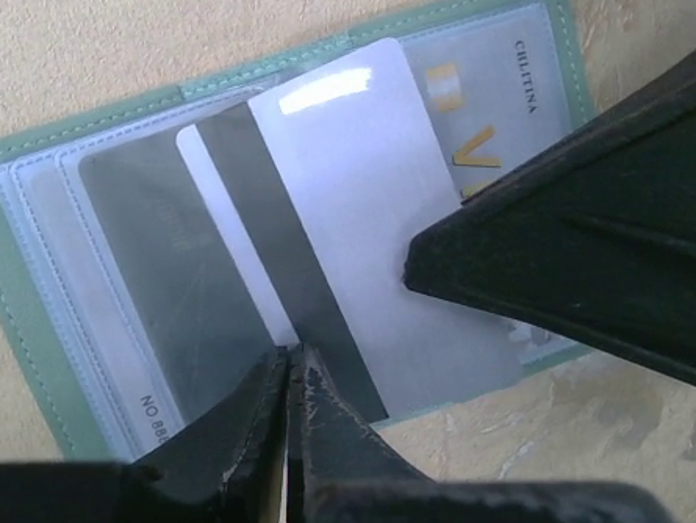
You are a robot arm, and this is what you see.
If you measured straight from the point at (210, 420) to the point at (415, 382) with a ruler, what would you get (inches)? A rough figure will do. Approximately 3 in.
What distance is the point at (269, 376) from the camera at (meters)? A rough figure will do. Approximately 0.12 m.
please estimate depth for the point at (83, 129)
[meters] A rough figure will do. Approximately 0.14 m.
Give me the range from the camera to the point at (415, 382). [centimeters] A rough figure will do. Approximately 17 cm.
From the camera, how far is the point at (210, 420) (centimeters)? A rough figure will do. Approximately 9 cm.
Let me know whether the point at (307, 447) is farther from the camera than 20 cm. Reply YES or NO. NO.
